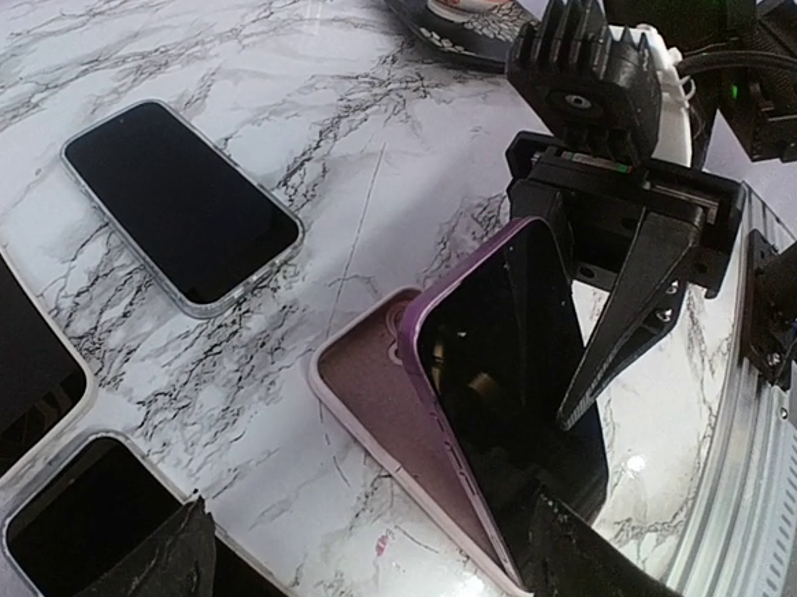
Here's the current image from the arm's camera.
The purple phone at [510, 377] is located 6.7 centimetres from the end effector's fingertips.
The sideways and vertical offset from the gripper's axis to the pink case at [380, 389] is 0.4 centimetres to the right and 4.0 centimetres down.
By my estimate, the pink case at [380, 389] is 20.5 centimetres from the camera.
